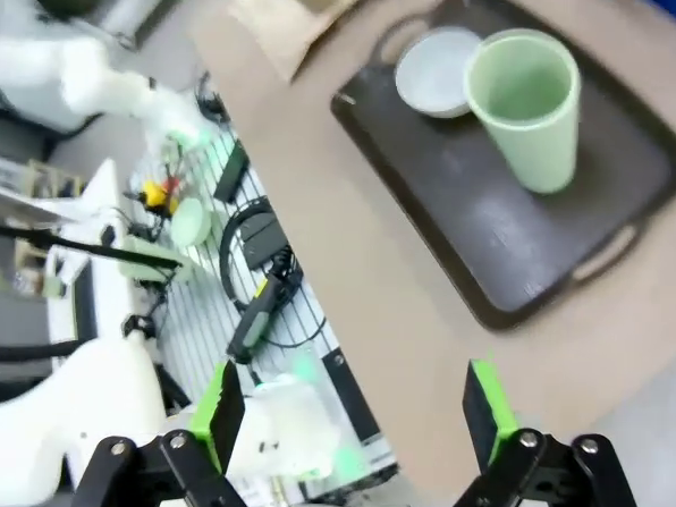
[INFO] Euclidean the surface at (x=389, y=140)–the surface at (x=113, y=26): 415.5cm
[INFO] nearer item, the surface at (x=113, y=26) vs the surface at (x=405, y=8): the surface at (x=405, y=8)
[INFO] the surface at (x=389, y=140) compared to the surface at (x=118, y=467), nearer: the surface at (x=118, y=467)
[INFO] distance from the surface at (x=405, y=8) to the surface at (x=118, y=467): 65.1cm
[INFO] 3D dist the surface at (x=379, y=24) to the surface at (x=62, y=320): 129.0cm
